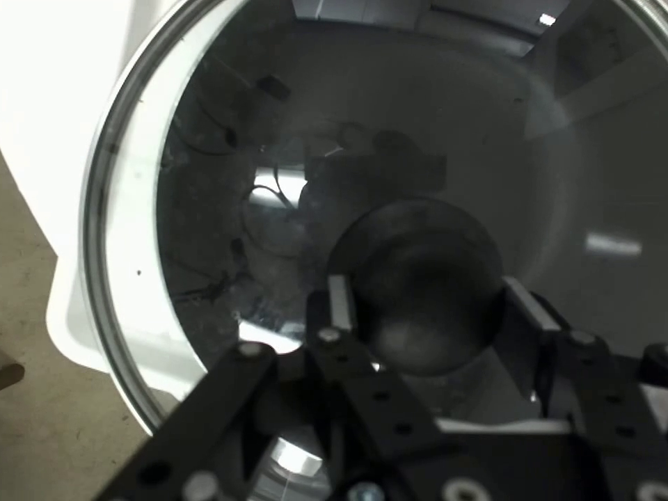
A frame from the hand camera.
**How much greater is the camera distance to the point at [2, 451] than to the point at [417, 232] (mm)?**
1073

**Would the point at [330, 371] be farther from the viewpoint than the point at [376, 282]? Reply YES or NO.**
NO

**Can you tell how far the point at [101, 46] is from the camera (mm)?**
313

**I'd like the distance from the camera to the point at [57, 147]. (Unit: mm)**
329

**At what distance from the camera does the point at [431, 321] appear (mm)?**
150

**Taking depth into account, what's the distance between the point at [101, 46] and the point at [431, 321] (mm)?**
278

